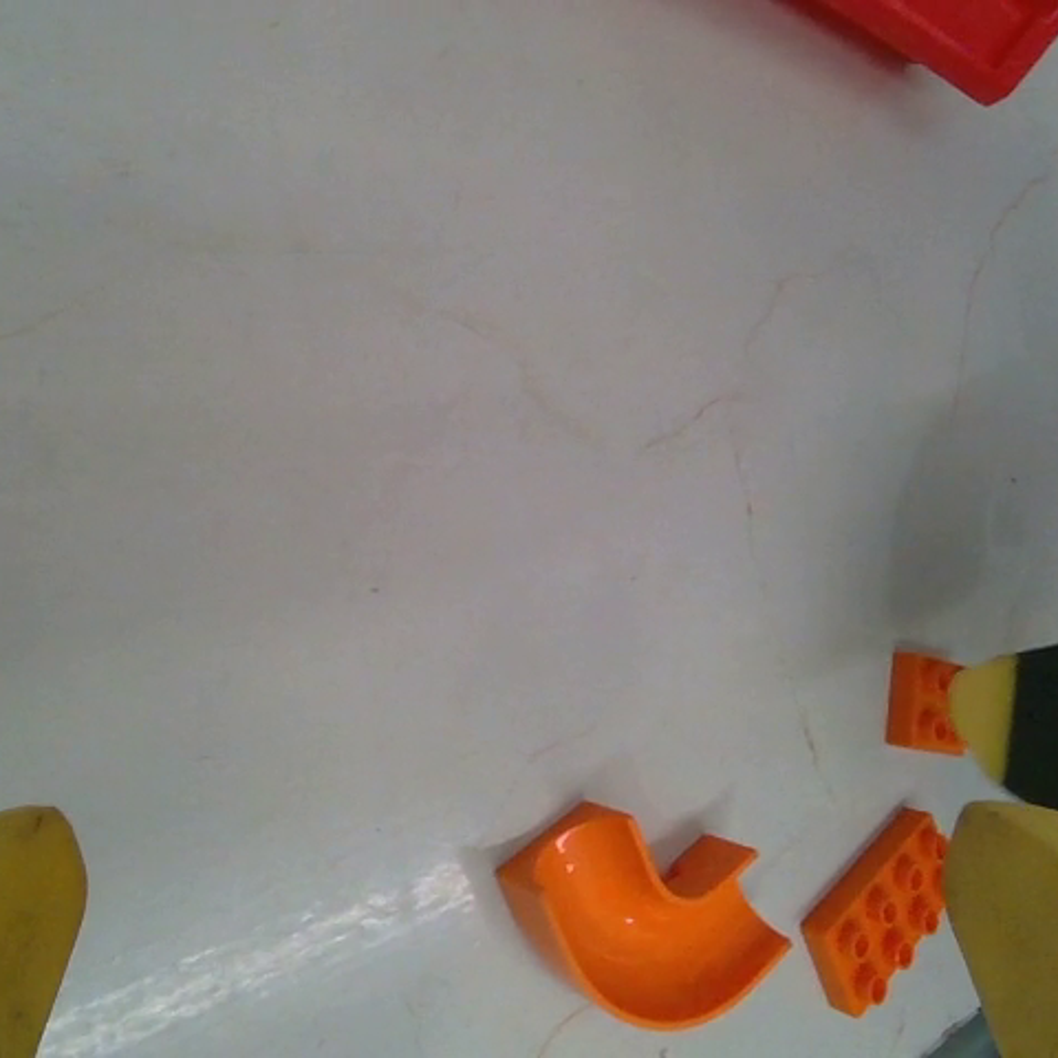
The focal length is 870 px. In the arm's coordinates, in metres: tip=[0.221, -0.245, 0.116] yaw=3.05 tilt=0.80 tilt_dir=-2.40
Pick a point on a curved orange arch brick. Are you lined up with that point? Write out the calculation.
Curved orange arch brick: at (668, 948)
Spot straight below the gripper: (234, 748)
Gap right in the image ≈ 0.108 m
Gap up in the image ≈ -0.058 m
Image right, in the arm's axes = (cos(yaw), sin(yaw)) = (cos(3.05), sin(3.05)) = (-0.996, 0.091)
Image up, in the arm's axes = (-sin(yaw), cos(yaw)) = (-0.091, -0.996)
Move = gap right * image right + gap up * image up = 0.108 * (-0.996, 0.091) + (-0.058) * (-0.091, -0.996) = (-0.102, 0.068) m
Goal = tip + move = (0.221, -0.245) + (-0.102, 0.068) = (0.119, -0.177) m
Length of the move = sqrt((-0.102)^2 + 0.068^2) = 0.123 m
Lined up (within 0.02 m)? 0.123 >= 0.02, so no
